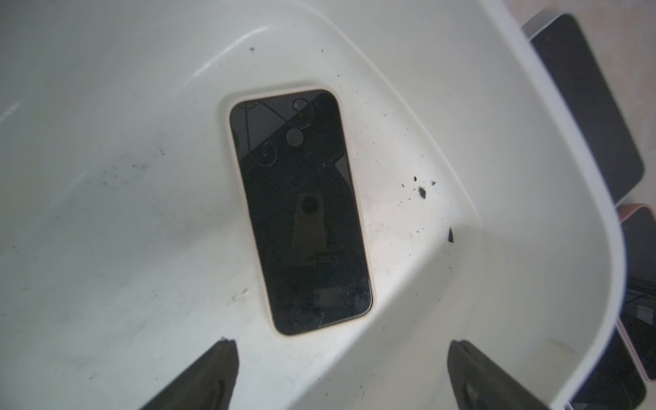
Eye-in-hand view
From this vantage point, how far off is the spot at column 243, row 186 (centimetres)? A rough figure will do.
15 centimetres
how far is the spot at column 183, row 66 from the spot at column 537, row 163 in real life
Report lengths in centimetres. A rough figure will do.
20 centimetres
9 centimetres: is the spot at column 183, row 66 farther than that from the camera?
yes
the camera and the spot at column 248, row 127 less than 30 centimetres apart?
yes
Say how far the spot at column 397, row 206 is from the spot at column 243, row 186. Report lengths in centimetres. A rough figure will do.
11 centimetres
Find the depth of the spot at column 209, row 79. Report lengths in centimetres. A rough figure will do.
14 centimetres
What's the depth to the spot at column 537, row 163 (centimetres)? A rough figure will do.
11 centimetres
